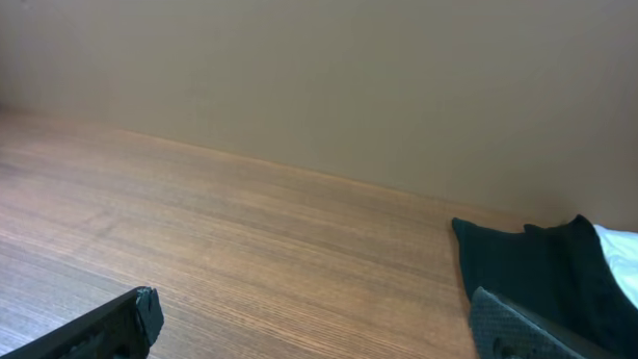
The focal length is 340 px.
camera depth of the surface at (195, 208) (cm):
48.8
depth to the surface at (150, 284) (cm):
34.6
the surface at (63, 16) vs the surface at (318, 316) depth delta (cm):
33.3
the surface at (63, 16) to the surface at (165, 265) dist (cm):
61.8
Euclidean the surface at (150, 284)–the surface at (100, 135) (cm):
50.4
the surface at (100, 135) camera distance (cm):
70.6
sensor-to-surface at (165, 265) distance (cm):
37.4
